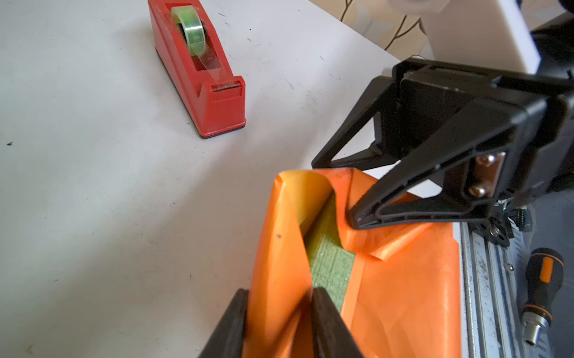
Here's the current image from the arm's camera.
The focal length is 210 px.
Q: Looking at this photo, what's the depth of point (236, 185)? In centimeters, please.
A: 24.9 centimeters
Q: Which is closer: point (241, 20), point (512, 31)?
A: point (512, 31)
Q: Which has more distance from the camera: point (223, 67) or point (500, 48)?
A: point (223, 67)
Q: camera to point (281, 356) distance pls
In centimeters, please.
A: 7.4 centimeters
